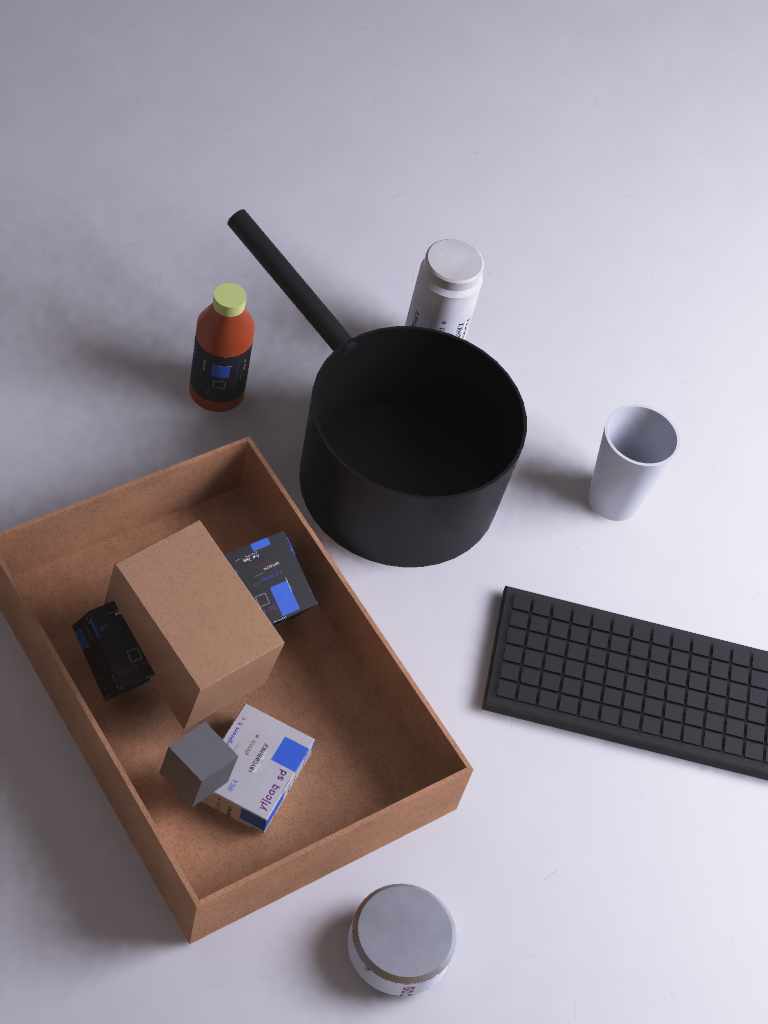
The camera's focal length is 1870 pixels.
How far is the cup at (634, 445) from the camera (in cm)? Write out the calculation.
Real size ~ 11.7 cm
Edge pixels: (593, 509), (658, 411)
Size in pixels = sqrt((658 - 593)**2 + (509 - 411)**2) = 118 px
Depth = focal length * real size / size in pixels = 1870 * 11.7 / 118 = 185.4 cm
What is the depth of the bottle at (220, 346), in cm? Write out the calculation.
Real size ~ 5.3 cm
Edge pixels: (194, 343), (250, 351)
Size in pixels = sqrt((250 - 194)**2 + (351 - 343)**2) = 57 px
Depth = focal length * real size / size in pixels = 1870 * 5.3 / 57 = 173.9 cm
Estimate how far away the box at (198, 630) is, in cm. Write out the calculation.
Real size ~ 15.1 cm
Edge pixels: (148, 547), (239, 697)
Size in pixels = sqrt((239 - 148)**2 + (697 - 547)**2) = 175 px
Depth = focal length * real size / size in pixels = 1870 * 15.1 / 175 = 161.4 cm
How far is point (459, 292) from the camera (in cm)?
177.0
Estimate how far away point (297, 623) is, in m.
1.685
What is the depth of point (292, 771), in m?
1.568
